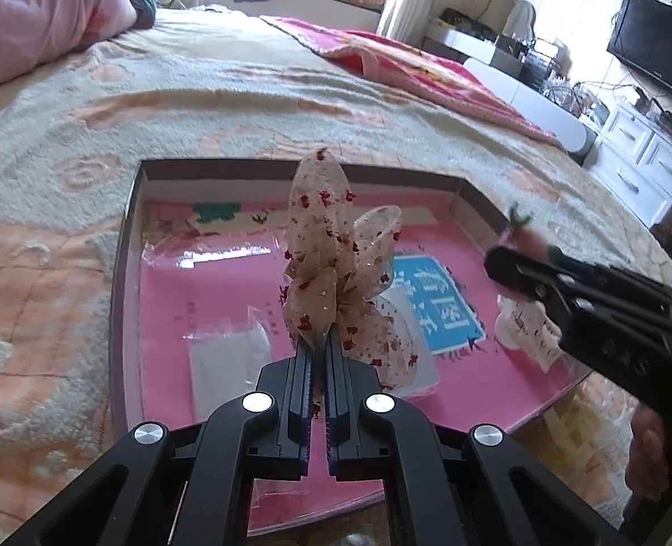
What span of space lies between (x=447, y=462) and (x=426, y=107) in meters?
0.614

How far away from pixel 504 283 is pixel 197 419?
0.520ft

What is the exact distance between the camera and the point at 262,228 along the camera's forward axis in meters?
0.240

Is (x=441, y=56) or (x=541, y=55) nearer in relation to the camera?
(x=541, y=55)

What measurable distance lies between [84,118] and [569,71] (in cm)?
251.9

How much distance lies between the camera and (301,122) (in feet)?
1.318

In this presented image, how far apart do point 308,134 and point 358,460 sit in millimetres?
377

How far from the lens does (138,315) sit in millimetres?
160

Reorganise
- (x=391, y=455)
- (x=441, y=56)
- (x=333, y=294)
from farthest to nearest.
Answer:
(x=441, y=56)
(x=333, y=294)
(x=391, y=455)

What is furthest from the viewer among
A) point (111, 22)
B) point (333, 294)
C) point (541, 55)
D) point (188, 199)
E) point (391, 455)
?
point (541, 55)

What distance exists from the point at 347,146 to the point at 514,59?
2293 mm

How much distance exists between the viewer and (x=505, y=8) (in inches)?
79.87

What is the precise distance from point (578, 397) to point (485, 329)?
0.105 m

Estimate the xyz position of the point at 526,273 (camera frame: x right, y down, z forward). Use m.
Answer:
(0.089, 0.001, 0.144)

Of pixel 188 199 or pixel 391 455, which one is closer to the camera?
pixel 391 455

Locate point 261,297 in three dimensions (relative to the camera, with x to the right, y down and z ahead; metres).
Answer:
(-0.043, 0.014, 0.196)

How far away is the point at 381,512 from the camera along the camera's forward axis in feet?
0.418

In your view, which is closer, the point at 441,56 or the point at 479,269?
the point at 479,269

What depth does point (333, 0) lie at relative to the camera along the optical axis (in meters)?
2.056

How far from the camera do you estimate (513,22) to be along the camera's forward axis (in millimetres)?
1982

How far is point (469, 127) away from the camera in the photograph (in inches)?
22.46

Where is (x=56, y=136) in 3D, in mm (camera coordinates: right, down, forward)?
(-294, -140, 256)

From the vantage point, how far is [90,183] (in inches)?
9.21
